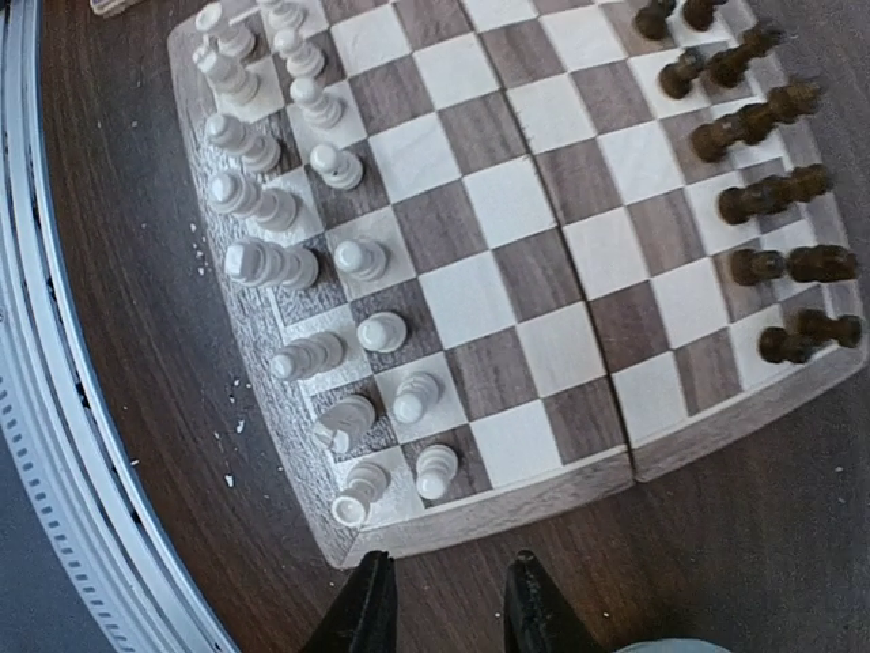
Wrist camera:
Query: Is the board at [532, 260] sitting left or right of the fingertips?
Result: Right.
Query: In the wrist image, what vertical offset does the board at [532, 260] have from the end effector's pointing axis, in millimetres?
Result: Up 39 mm.
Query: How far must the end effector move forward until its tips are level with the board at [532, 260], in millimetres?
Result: 107 mm.
